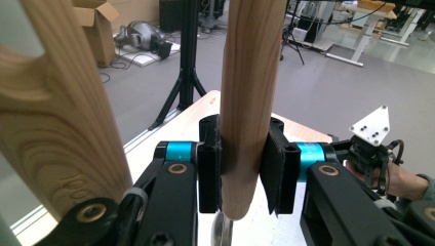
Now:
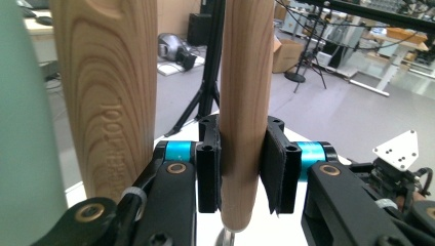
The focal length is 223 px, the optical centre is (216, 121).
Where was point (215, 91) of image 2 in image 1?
[195, 78]
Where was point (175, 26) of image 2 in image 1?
[146, 12]
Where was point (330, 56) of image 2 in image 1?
[306, 31]
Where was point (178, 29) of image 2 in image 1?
[148, 15]
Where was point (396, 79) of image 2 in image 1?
[369, 48]
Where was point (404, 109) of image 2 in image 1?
[378, 77]
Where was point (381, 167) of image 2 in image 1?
[357, 143]
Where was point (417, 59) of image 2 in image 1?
[387, 27]
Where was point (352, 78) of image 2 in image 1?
[328, 51]
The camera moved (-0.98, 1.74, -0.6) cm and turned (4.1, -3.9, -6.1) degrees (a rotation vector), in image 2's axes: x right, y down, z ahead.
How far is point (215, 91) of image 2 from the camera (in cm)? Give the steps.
Same point in image 1: (195, 78)
Lens distortion: small
Without the rotation = (195, 78) rotated by (-4.1, 3.9, 6.1) degrees = (214, 93)
Parallax in y = 93 - 91 = 2 px, too small to triangulate
Depth ≈ 159.3 cm
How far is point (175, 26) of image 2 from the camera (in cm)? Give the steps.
Same point in image 1: (146, 12)
Lens distortion: small
Without the rotation = (146, 12) rotated by (-4.1, 3.9, 6.1) degrees = (175, 27)
Parallax in y = 27 - 26 = 1 px, too small to triangulate
Depth ≈ 307.7 cm
